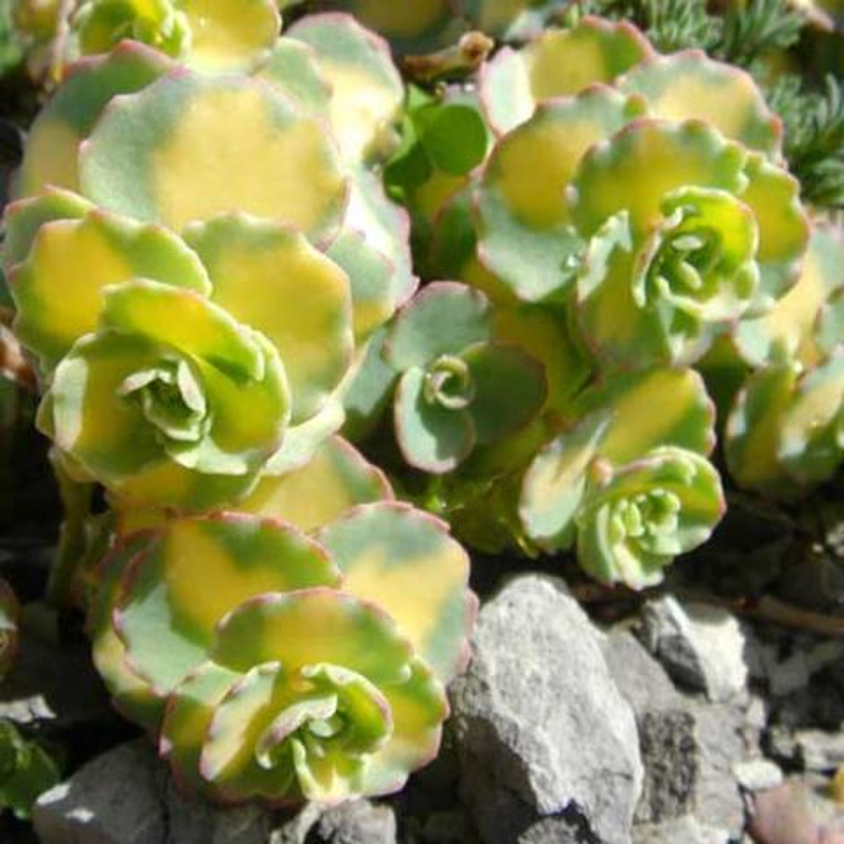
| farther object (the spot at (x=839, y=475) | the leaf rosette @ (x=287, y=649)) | The spot at (x=839, y=475). |
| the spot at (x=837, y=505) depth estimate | 33.0 cm. |
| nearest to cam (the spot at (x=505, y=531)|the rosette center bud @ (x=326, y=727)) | The rosette center bud @ (x=326, y=727). |
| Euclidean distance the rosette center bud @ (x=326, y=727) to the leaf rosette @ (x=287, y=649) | 0.9 cm. |
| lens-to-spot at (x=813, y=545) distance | 32.9 cm. |
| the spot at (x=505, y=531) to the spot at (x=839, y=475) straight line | 4.9 cm. |
